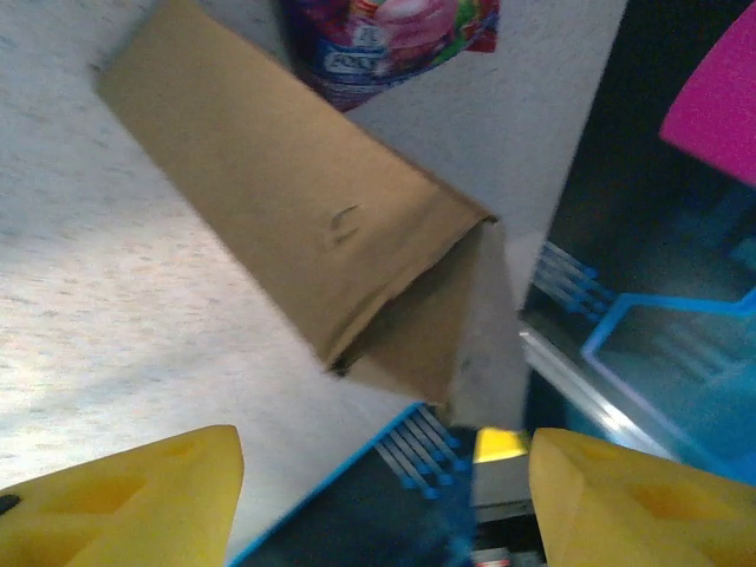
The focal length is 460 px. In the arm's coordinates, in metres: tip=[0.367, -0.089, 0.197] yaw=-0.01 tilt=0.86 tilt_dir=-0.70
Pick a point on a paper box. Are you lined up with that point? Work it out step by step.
Paper box: at (379, 259)
Where the gripper would land if lowered vertically: (61, 73)
Gap right in the picture ≈ 0.028 m
Gap up in the picture ≈ 0.006 m (as if seen from straight overhead; perspective puts the point's pixel below the landing spot)
Picture right, in the arm's axes = (cos(yaw), sin(yaw)) = (cos(-0.01), sin(-0.01)) = (1.000, -0.010)
Picture up, in the arm's axes = (-sin(yaw), cos(yaw)) = (0.010, 1.000)
Move = gap right * picture right + gap up * picture up = 0.028 * (1.000, -0.010) + 0.006 * (0.010, 1.000) = (0.028, 0.006) m
New position = tip + move = (0.367, -0.089) + (0.028, 0.006) = (0.395, -0.083) m
Length of the move = sqrt(0.028^2 + 0.006^2) = 0.029 m
Lined up (within 0.02 m)? 0.029 >= 0.02, so no
